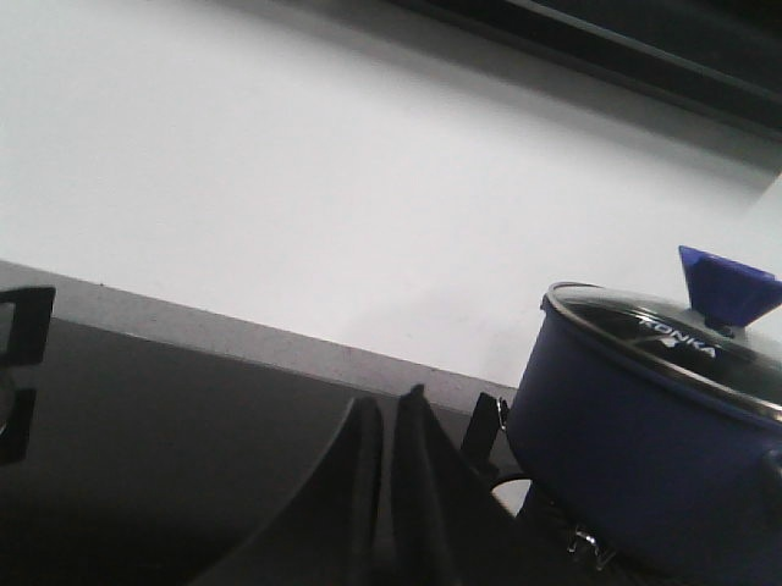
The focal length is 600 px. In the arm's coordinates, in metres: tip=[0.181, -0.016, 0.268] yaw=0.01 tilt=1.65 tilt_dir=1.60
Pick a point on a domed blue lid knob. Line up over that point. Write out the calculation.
Domed blue lid knob: at (731, 292)
Going straight down, the gripper lands: below the image
Gap right in the image ≈ 0.167 m
Gap up in the image ≈ 0.173 m
Image right, in the arm's axes = (cos(yaw), sin(yaw)) = (cos(0.01), sin(0.01)) = (1.000, 0.010)
Image up, in the arm's axes = (-sin(yaw), cos(yaw)) = (-0.010, 1.000)
Move = gap right × image right + gap up × image up = 0.167 × (1.000, 0.010) + 0.173 × (-0.010, 1.000) = (0.165, 0.175) m
Goal = tip + move = (0.181, -0.016) + (0.165, 0.175) = (0.346, 0.159) m
Length of the move = √(0.165² + 0.175²) = 0.241 m
Lined up before moving (within 0.02 m)? 0.241 ≥ 0.02, so no
